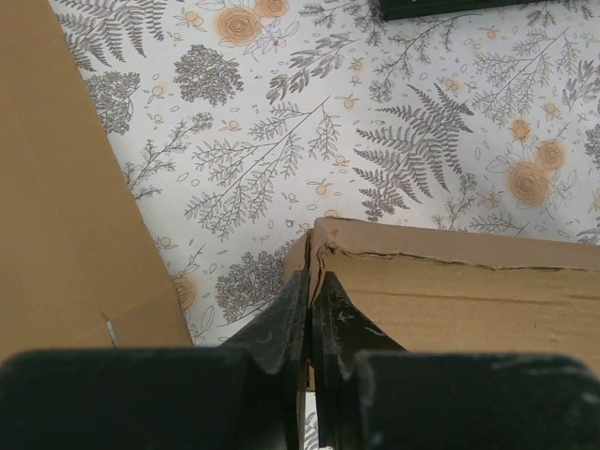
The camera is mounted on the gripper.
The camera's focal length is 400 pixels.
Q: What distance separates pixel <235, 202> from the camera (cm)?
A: 34.5
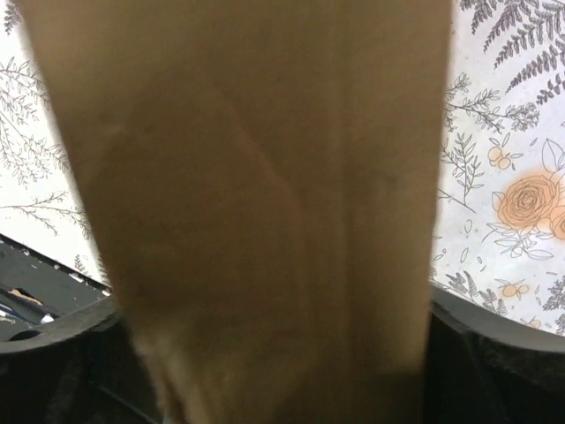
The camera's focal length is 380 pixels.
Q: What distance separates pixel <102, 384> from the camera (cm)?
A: 7.1
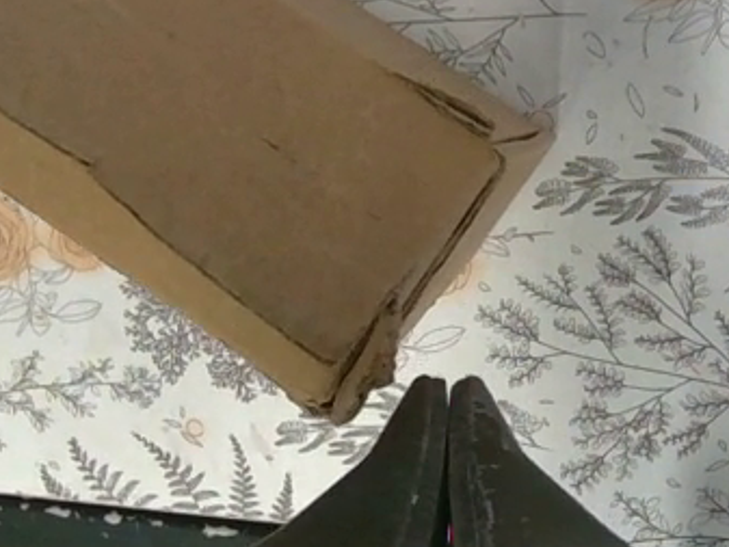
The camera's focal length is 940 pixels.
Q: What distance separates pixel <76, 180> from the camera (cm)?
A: 19.2
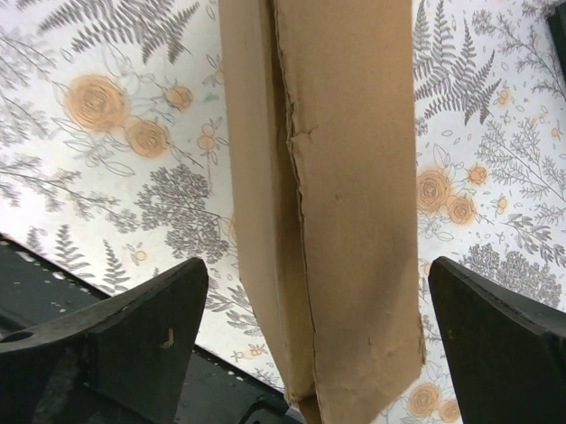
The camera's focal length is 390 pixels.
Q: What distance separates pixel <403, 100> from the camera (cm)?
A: 14.6
